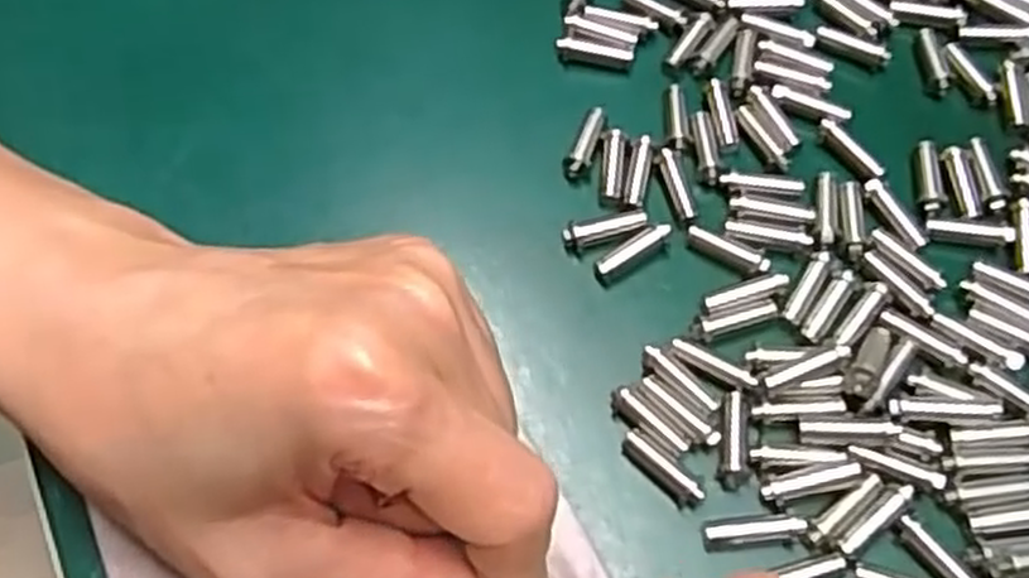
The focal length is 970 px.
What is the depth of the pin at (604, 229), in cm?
24.0
